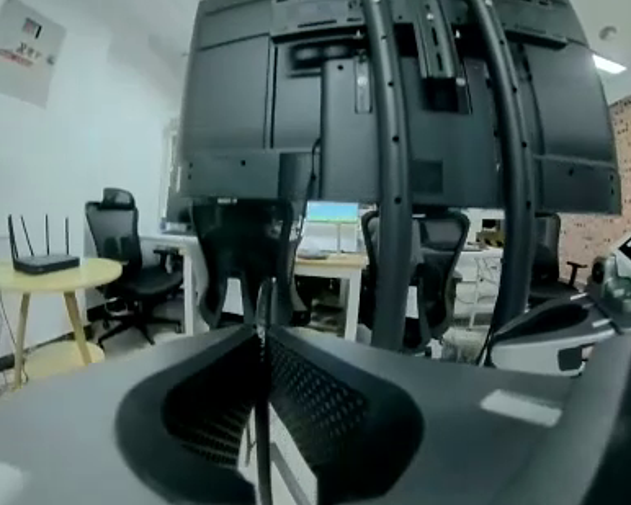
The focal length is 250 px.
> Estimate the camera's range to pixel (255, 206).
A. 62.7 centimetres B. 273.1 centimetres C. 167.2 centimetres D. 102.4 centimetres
D. 102.4 centimetres
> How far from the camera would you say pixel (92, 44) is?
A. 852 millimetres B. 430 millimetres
A. 852 millimetres
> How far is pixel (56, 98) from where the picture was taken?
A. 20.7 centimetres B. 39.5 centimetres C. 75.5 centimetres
C. 75.5 centimetres
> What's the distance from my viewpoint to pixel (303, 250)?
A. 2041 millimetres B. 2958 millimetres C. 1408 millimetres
C. 1408 millimetres
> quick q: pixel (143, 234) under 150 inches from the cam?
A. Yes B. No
A. Yes
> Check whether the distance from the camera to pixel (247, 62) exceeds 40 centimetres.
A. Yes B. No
A. Yes
